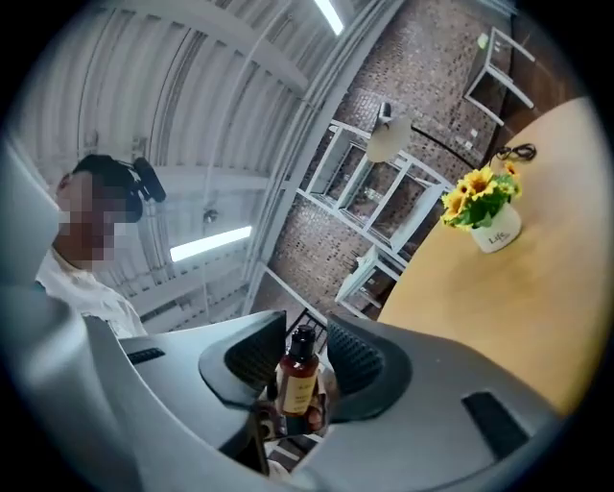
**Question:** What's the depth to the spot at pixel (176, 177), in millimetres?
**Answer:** 1140

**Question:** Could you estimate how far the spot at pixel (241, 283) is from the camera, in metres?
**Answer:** 4.465

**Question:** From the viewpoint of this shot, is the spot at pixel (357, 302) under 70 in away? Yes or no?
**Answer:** No.

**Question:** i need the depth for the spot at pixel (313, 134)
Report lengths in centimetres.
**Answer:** 222.8

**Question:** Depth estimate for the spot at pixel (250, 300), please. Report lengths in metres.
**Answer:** 4.514

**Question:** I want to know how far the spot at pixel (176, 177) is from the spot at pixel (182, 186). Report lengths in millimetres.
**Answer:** 138

